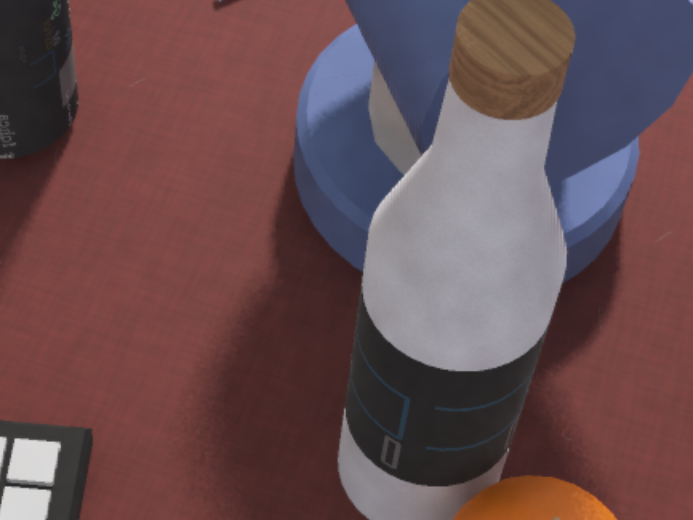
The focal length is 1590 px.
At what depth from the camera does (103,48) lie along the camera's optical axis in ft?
2.288

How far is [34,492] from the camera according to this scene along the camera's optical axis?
0.554 metres

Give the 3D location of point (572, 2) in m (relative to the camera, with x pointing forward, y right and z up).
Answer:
(0.510, 0.072, 0.082)

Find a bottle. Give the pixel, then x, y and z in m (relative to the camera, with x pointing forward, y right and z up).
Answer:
(460, 277), at (0.450, 0.032, -0.005)

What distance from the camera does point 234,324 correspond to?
2.033ft

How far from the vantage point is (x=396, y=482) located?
54.4cm

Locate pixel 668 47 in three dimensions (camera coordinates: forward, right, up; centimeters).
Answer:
(54.9, 11.1, 7.3)

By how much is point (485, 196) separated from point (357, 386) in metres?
0.114

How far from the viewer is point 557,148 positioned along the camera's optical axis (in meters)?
0.575

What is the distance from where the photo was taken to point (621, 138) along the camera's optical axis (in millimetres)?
585

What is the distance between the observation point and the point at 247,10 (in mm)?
717

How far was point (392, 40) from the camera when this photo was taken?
54.6 cm
